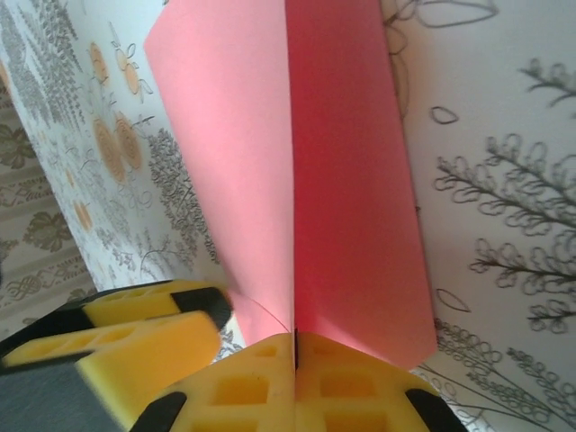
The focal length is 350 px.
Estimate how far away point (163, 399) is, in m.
0.060
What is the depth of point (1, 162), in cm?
51.9
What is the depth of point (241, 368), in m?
0.071
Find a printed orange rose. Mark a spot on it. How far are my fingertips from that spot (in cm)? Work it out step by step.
Where the fingertips would meet: pixel (295, 349), depth ≈ 9.3 cm
Printed orange rose: pixel (109, 148), depth ≈ 21.0 cm
Forward = object depth - fingertip depth = 21.0 - 9.3 = 11.7 cm
Right of the fingertips ≈ -11.0 cm
Down from the fingertips ≈ -7.6 cm
Distance = √(forward² + right² + down²) = √(11.7² + (-11.0)² + (-7.6)²) = 17.8 cm
